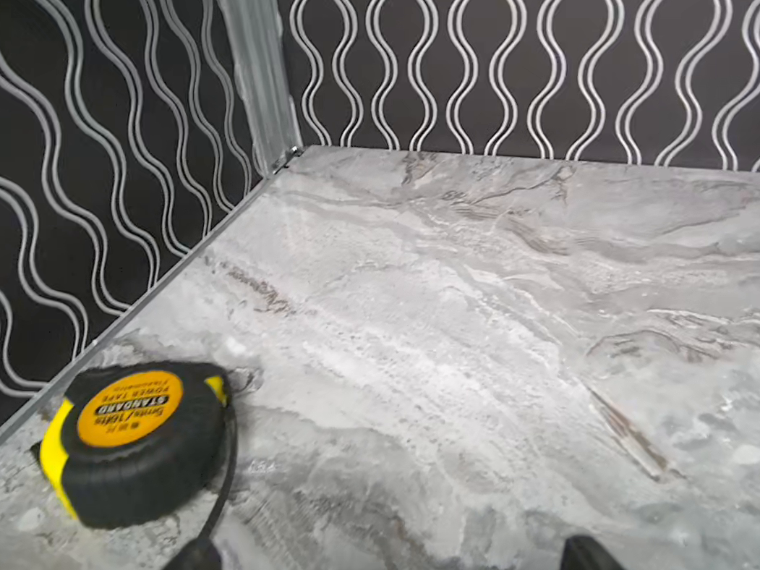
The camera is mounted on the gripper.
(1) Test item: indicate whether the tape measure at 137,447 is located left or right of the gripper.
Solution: left
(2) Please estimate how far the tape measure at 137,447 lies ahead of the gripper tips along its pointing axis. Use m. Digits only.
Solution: 0.076
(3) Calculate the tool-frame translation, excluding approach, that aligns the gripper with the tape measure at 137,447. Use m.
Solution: 0.097 to the left and 0.045 down
